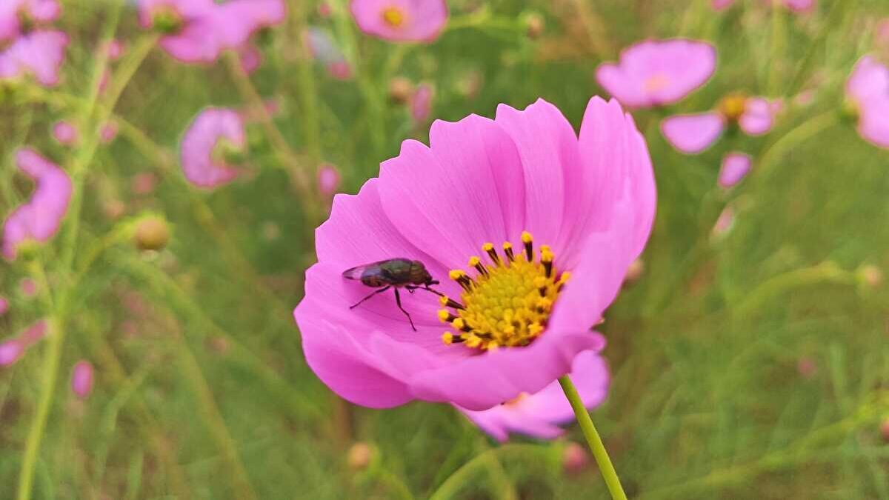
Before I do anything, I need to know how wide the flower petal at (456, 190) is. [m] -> 0.015 m
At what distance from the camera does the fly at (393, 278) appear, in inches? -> 3.9 in
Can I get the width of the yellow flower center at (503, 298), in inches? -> 0.6 in
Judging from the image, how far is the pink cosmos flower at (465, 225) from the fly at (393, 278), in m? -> 0.013 m
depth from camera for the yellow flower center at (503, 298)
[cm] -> 10.6 cm
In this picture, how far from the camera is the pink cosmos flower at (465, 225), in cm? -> 10.8 cm
